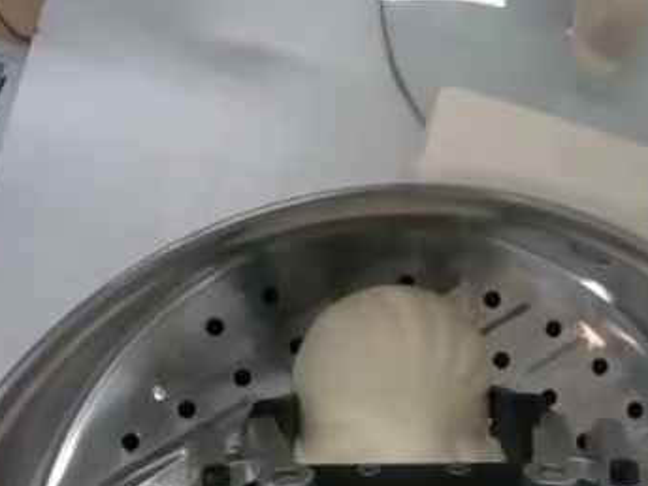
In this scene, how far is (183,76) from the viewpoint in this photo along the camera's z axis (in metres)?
0.40

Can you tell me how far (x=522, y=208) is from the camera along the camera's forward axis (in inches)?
6.83

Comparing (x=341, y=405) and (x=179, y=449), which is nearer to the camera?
(x=341, y=405)

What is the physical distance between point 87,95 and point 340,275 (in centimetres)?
24.7

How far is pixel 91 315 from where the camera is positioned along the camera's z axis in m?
0.18

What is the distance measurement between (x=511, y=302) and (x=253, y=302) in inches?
4.03

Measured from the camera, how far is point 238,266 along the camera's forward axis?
0.796 feet

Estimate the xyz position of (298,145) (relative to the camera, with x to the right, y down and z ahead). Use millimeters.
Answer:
(-15, -60, 393)

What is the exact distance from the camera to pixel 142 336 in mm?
245

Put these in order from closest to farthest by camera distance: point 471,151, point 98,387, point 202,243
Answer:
point 202,243, point 471,151, point 98,387

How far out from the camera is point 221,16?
0.40 metres

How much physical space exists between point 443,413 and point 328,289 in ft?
0.21

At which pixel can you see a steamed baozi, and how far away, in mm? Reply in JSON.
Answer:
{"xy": [394, 372], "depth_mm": 219}

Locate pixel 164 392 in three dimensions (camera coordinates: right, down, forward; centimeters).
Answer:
(-6.2, 5.9, 24.6)

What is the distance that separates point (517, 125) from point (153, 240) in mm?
260

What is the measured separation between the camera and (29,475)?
0.23 m

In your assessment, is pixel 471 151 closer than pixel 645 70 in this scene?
Yes

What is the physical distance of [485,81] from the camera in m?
0.39
